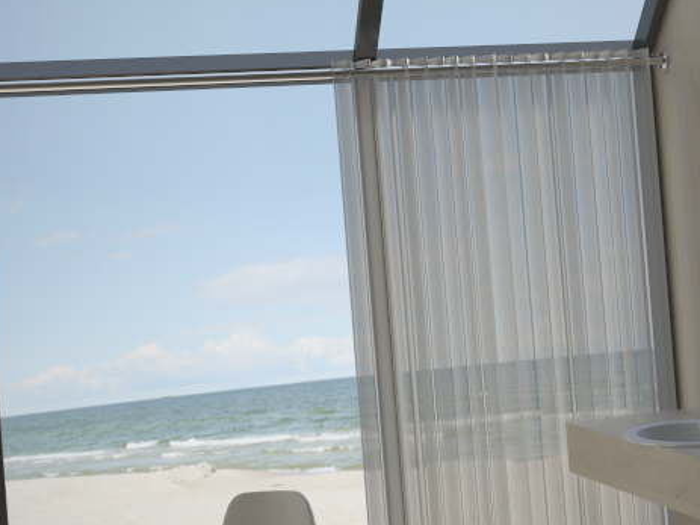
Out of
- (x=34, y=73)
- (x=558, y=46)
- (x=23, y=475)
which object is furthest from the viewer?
(x=23, y=475)

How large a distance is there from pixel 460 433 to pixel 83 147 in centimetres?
1063

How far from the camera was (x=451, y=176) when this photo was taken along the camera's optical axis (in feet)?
15.5

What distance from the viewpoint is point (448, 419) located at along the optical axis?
471cm

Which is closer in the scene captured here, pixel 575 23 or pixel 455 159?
pixel 455 159

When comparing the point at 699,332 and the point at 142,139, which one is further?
the point at 142,139

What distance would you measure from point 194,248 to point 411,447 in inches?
409

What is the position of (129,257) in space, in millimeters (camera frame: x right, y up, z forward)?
(-2403, 50, 14767)

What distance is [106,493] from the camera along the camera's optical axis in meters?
14.7

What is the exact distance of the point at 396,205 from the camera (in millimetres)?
4681

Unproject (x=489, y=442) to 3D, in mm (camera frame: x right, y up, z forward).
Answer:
(500, -645, 4786)

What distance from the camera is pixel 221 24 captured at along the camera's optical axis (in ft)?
48.9

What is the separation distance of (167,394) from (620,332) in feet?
34.2

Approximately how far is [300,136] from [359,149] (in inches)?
406

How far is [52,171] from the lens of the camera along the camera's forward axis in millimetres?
14621

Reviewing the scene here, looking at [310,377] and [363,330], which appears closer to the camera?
[363,330]

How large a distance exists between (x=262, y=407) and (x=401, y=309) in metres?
10.4

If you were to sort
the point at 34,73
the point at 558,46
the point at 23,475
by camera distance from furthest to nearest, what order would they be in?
1. the point at 23,475
2. the point at 558,46
3. the point at 34,73

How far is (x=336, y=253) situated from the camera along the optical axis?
1496 centimetres

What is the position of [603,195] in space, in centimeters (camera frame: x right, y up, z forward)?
(93, 24, 485)

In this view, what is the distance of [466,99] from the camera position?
478 centimetres

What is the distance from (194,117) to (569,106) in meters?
10.4

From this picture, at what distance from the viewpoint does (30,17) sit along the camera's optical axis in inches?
575
